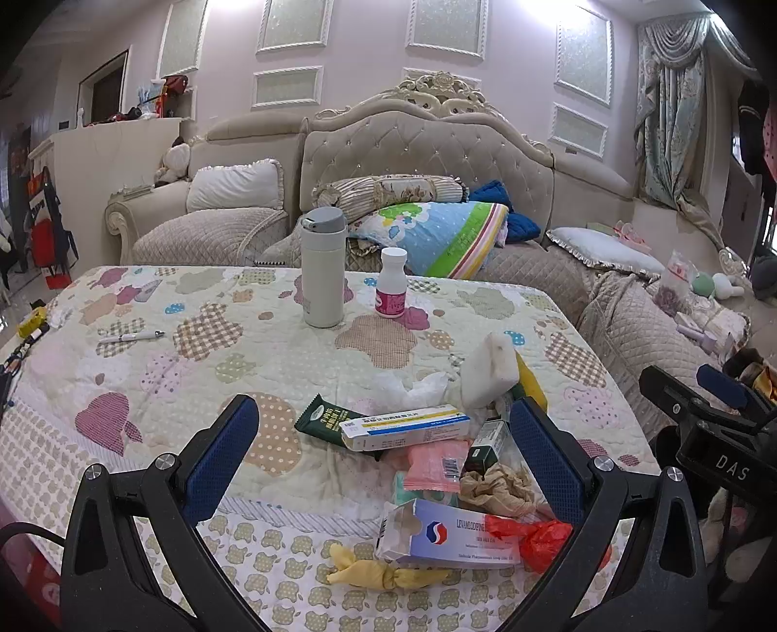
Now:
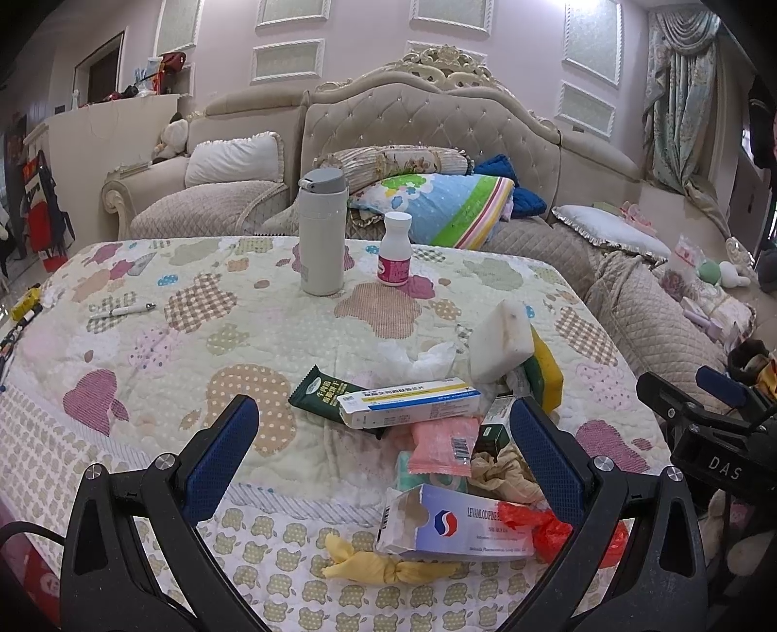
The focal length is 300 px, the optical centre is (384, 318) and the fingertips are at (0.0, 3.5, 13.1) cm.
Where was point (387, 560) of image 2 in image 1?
[386, 567]
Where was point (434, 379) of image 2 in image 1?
[428, 406]
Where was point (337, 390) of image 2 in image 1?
[339, 416]
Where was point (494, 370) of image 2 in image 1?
[484, 397]
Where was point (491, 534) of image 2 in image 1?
[479, 543]
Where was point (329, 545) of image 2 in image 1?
[332, 554]
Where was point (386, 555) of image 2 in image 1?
[385, 562]
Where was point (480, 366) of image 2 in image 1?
[471, 393]
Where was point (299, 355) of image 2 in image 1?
[303, 383]
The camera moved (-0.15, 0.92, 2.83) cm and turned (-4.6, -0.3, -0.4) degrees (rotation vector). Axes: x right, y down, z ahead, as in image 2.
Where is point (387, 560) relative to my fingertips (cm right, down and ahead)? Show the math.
Same point in image 1: (386, 567)
Lens distortion: too large to triangulate
Depth ≈ 15.3 cm
Right of the camera ≈ 0.2 cm
Down from the camera ≈ 16.3 cm
From the fingertips = (right, down, depth) - fingertips = (0.2, 16.3, 15.3) - (0.0, 3.5, 13.1) = (0.2, 12.8, 2.2) cm
Would closing now pinch that exact spot? no
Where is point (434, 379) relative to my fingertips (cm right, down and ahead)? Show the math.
Same point in image 1: (428, 406)
Lens distortion: small
With the camera's turn undone = (428, 406) rotated by (4.6, 0.3, 0.4) degrees = (428, 381)
Parallax in x = 428 - 434 = -6 px, too small to triangulate
Depth ≈ 28.6 cm
Right of the camera ≈ 4.9 cm
Down from the camera ≈ 6.0 cm
From the fingertips = (right, down, depth) - fingertips = (4.9, 6.0, 28.6) - (0.0, 3.5, 13.1) = (4.9, 2.5, 15.5) cm
Would closing now pinch that exact spot? no
